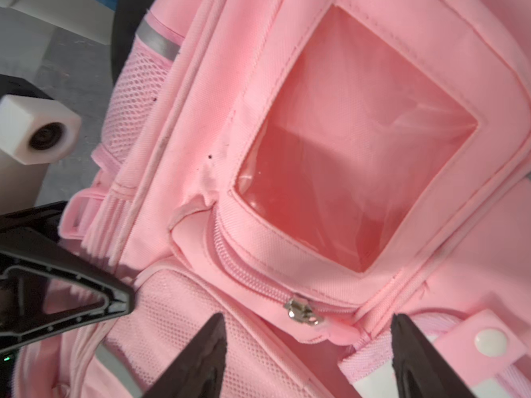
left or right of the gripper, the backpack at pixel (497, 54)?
Right
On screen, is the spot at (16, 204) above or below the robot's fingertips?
Above
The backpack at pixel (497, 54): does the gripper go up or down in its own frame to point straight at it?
Up
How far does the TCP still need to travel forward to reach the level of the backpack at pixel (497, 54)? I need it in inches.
1.7 inches
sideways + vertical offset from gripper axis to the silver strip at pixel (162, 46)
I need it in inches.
Left: 3.0 inches, up: 3.2 inches
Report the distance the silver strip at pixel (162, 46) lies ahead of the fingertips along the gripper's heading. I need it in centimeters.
9.5 centimeters
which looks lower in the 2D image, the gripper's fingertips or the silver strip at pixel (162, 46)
The gripper's fingertips
